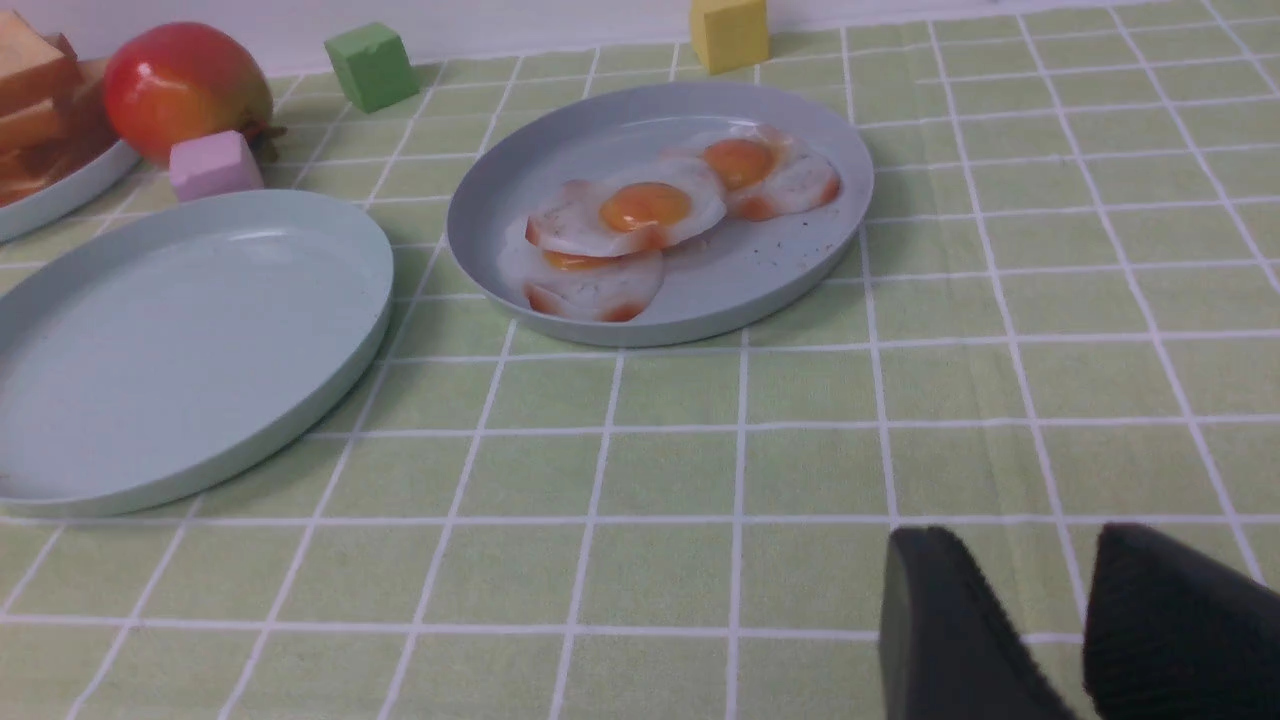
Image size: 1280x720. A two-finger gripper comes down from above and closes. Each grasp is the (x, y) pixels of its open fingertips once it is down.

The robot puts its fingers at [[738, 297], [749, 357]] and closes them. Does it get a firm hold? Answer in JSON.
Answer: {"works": true}

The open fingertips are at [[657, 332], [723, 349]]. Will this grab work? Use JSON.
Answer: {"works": false, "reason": "finger_hits_object"}

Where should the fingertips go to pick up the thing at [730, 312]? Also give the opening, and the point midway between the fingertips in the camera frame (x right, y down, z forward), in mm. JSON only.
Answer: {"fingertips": [[677, 308], [711, 372]], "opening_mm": 40, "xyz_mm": [13, -14, 343]}

